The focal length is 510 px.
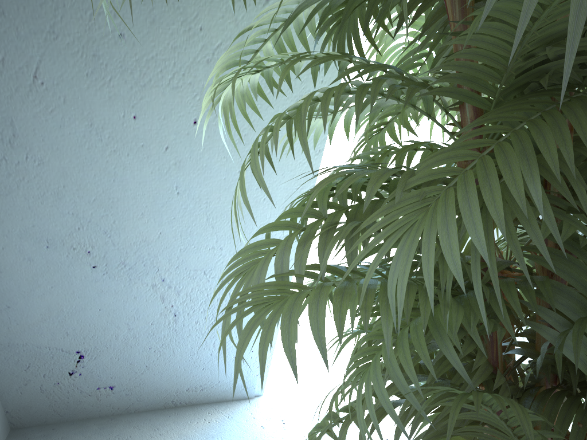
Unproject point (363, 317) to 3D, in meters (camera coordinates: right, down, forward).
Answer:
(0.06, 0.08, 0.44)

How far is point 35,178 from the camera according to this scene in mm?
1425

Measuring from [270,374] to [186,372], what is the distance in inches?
24.0

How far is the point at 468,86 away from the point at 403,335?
273mm

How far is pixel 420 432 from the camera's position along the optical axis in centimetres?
215

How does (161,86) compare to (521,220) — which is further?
(161,86)

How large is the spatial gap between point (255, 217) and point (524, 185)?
4.25 ft

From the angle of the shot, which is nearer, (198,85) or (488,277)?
(488,277)

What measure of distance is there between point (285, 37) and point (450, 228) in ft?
1.80

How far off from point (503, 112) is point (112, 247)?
1.42m

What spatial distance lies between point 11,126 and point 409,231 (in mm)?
1231

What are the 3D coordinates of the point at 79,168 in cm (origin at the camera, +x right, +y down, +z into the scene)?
(-60, -15, 144)

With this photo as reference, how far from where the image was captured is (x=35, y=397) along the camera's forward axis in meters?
2.09

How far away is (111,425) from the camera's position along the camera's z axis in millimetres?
2224

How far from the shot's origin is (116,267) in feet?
5.64

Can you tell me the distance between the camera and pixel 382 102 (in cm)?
68

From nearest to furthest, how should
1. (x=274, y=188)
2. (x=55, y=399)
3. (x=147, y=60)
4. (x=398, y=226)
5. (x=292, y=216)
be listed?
(x=398, y=226) → (x=292, y=216) → (x=147, y=60) → (x=274, y=188) → (x=55, y=399)

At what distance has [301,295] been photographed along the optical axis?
1.51 ft

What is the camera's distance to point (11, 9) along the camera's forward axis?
113cm

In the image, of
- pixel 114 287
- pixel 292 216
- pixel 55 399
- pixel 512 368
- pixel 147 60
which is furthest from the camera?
pixel 55 399

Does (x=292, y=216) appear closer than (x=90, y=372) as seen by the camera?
Yes

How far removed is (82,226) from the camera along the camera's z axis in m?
1.57

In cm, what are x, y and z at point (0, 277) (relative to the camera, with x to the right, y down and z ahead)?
(-94, 18, 163)
